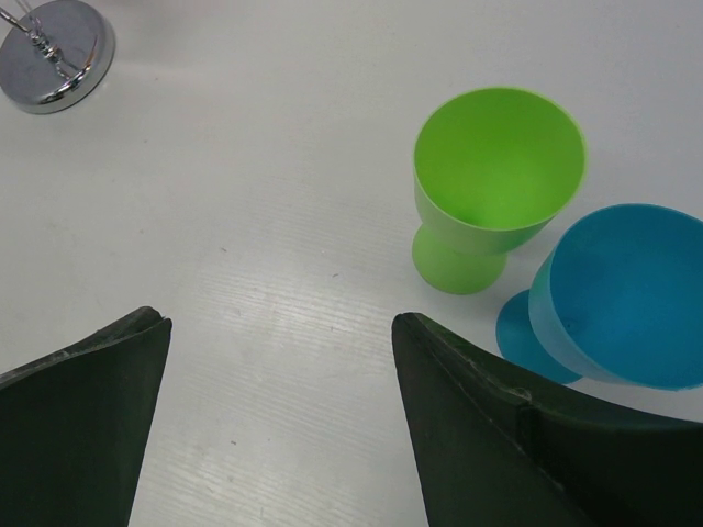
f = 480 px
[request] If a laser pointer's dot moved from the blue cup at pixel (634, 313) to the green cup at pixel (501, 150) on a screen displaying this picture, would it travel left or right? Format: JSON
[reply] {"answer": "left"}
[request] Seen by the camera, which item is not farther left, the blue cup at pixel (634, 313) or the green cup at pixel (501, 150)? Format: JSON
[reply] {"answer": "the blue cup"}
